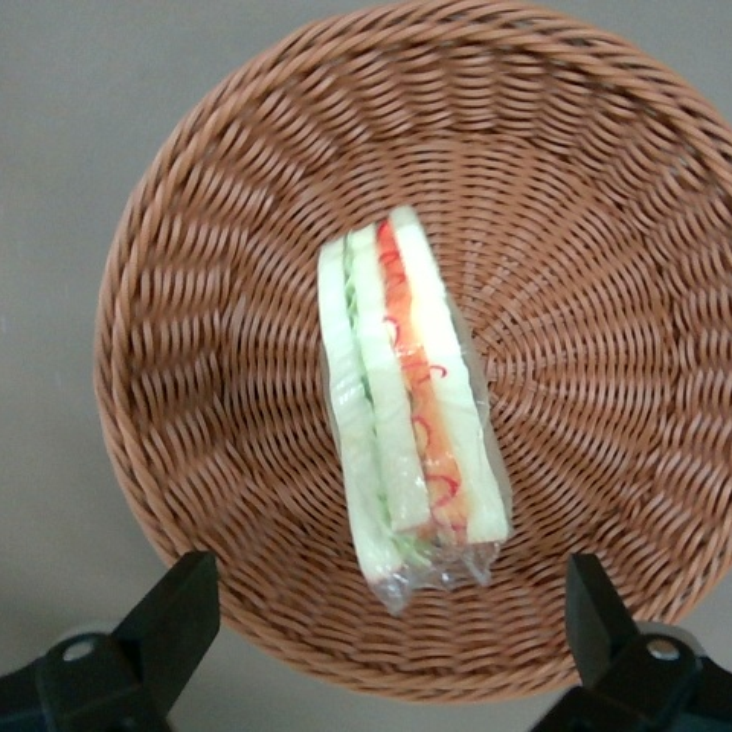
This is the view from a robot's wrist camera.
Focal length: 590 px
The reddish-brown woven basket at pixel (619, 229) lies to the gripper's right.
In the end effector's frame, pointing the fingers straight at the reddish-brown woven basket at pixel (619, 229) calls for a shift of 9.7 cm right and 10.0 cm up.
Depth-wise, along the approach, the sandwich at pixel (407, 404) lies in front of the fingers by 4.2 cm.
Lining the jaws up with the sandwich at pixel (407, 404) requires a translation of 0.2 cm right and 3.6 cm up.
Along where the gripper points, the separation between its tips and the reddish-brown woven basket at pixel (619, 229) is 13.1 cm.
